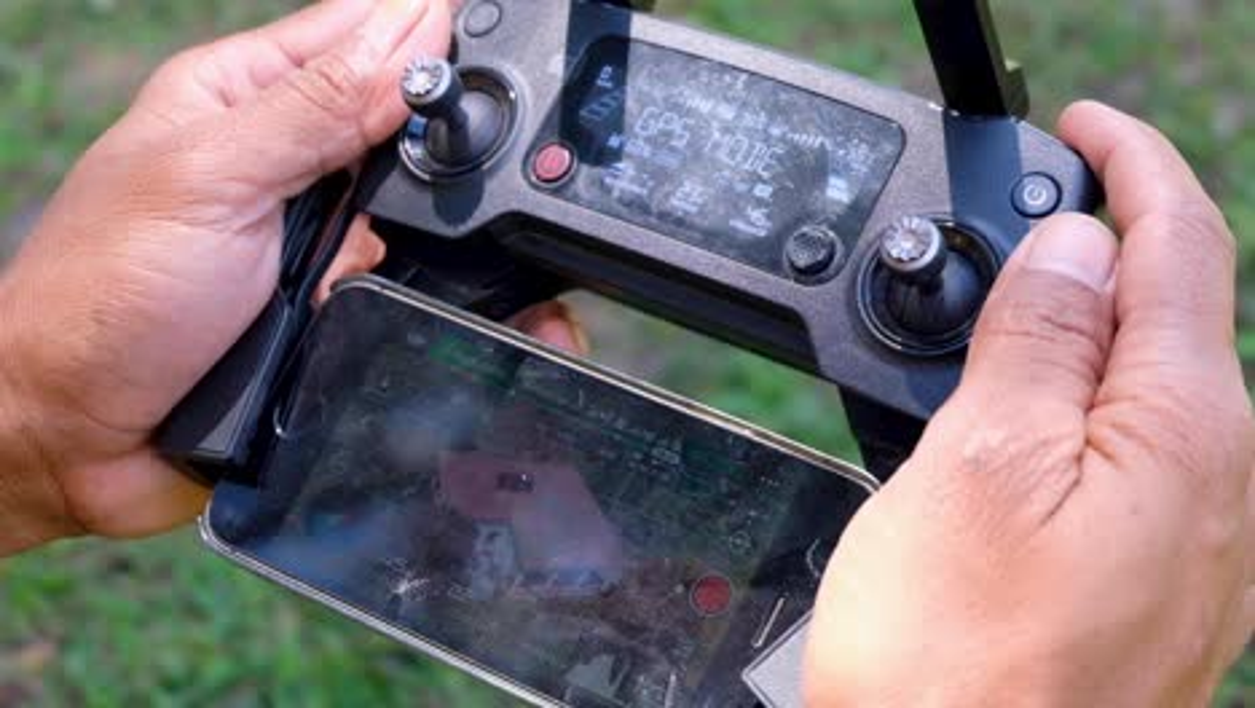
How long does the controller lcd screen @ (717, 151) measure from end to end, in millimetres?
63 millimetres

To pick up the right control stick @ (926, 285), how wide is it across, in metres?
0.023 metres

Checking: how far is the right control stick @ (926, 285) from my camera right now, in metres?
0.455 metres

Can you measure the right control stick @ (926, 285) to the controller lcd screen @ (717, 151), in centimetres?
5.3 centimetres

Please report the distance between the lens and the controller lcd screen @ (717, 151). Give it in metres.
0.485 metres

